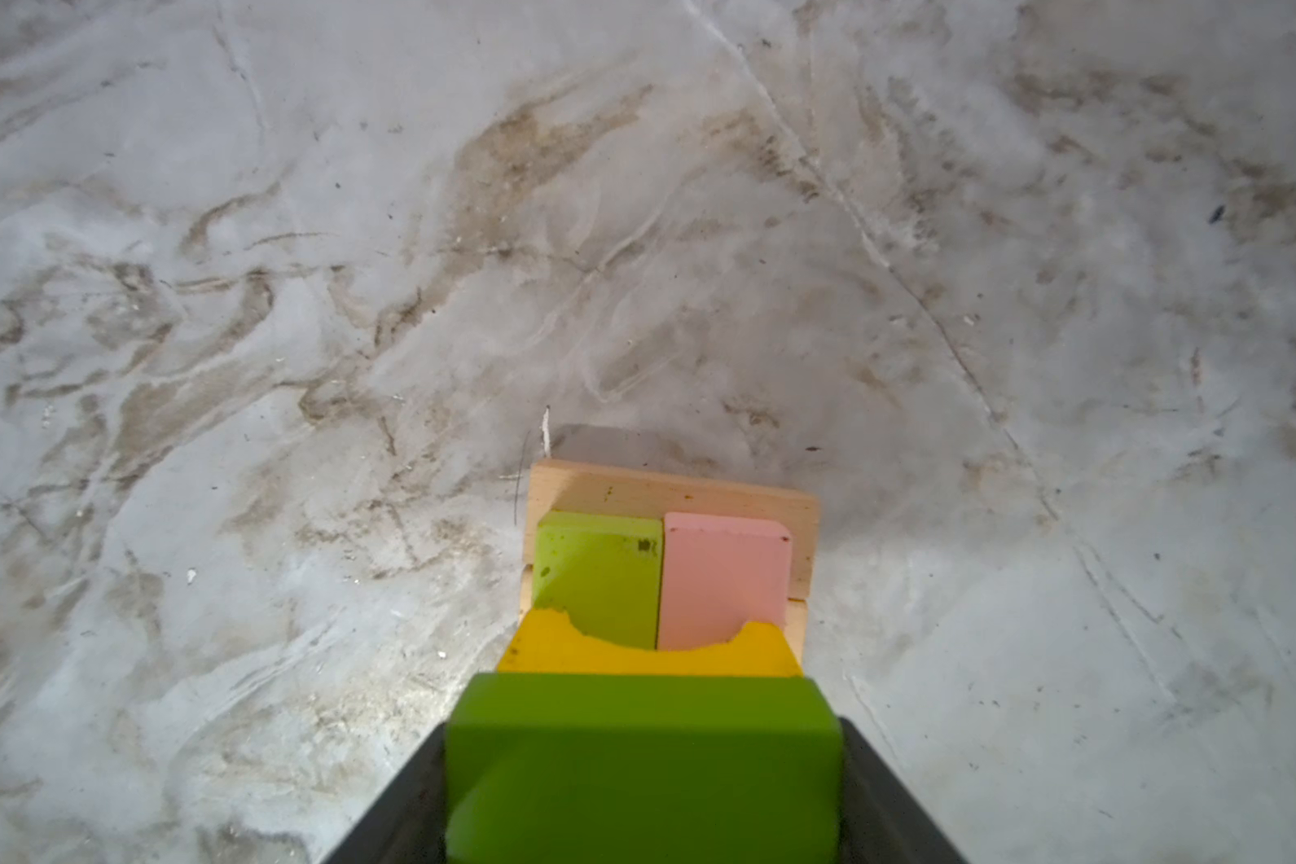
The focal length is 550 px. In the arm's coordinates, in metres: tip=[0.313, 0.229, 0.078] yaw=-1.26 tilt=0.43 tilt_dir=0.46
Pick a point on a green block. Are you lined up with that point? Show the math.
Green block: at (635, 791)
Where the gripper would land: (637, 748)
Offset right in the image: about 0.001 m
Offset up in the image: about 0.002 m
Image right, in the arm's axes = (cos(yaw), sin(yaw)) = (cos(-1.26), sin(-1.26)) = (0.306, -0.952)
Image up, in the arm's axes = (-sin(yaw), cos(yaw)) = (0.952, 0.306)
Move = offset right * image right + offset up * image up = 0.001 * (0.306, -0.952) + 0.002 * (0.952, 0.306) = (0.002, 0.000) m
New position = tip + move = (0.313, 0.229) + (0.002, 0.000) = (0.315, 0.229) m
Distance to move = sqrt(0.002^2 + 0.000^2) = 0.002 m
Lined up (within 0.02 m)? 0.002 < 0.02, so yes
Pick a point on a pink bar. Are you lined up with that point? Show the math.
Pink bar: at (728, 557)
Where the gripper would land: (637, 748)
Offset right in the image: about 0.019 m
Offset up in the image: about 0.023 m
Image right, in the arm's axes = (cos(yaw), sin(yaw)) = (cos(-1.26), sin(-1.26)) = (0.306, -0.952)
Image up, in the arm's axes = (-sin(yaw), cos(yaw)) = (0.952, 0.306)
Move = offset right * image right + offset up * image up = 0.019 * (0.306, -0.952) + 0.023 * (0.952, 0.306) = (0.028, -0.011) m
New position = tip + move = (0.313, 0.229) + (0.028, -0.011) = (0.341, 0.218) m
Distance to move = sqrt(0.028^2 + (-0.011)^2) = 0.030 m
Lined up (within 0.02 m)? 0.030 >= 0.02, so no
